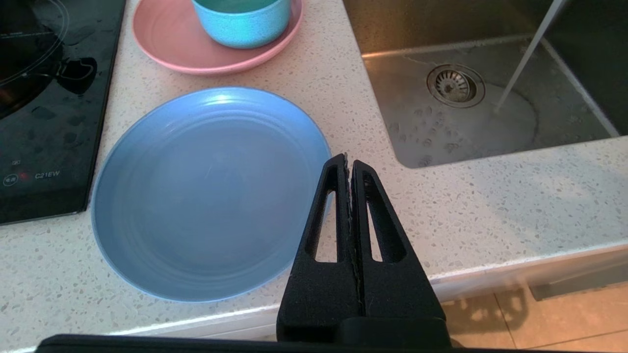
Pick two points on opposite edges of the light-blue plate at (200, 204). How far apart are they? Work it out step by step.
Physical span ≈ 20.4 cm
Edge pixels: (166, 299), (243, 87)
Span in pixels = √((243 − 166)² + (299 − 87)²) = 226 px
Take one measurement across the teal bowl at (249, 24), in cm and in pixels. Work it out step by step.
Physical span ≈ 9.5 cm
Edge pixels: (201, 24), (287, 24)
Span in pixels = 287 − 201 = 86 px
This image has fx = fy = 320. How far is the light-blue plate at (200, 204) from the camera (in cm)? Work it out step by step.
Distance from the camera = focal length × physical span / span in pixels = 320 × 20.4 / 226 = 28.9 cm
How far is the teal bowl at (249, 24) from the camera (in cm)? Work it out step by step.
Distance from the camera = focal length × physical span / span in pixels = 320 × 9.5 / 86 = 35.3 cm
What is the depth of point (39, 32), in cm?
39.5
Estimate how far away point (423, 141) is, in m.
0.598
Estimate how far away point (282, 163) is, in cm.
30.2
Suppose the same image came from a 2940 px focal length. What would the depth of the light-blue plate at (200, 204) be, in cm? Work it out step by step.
Distance from the camera = focal length × physical span / span in pixels = 2940 × 20.4 / 226 = 265.4 cm
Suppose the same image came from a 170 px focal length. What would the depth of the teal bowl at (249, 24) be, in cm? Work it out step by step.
Distance from the camera = focal length × physical span / span in pixels = 170 × 9.5 / 86 = 18.8 cm
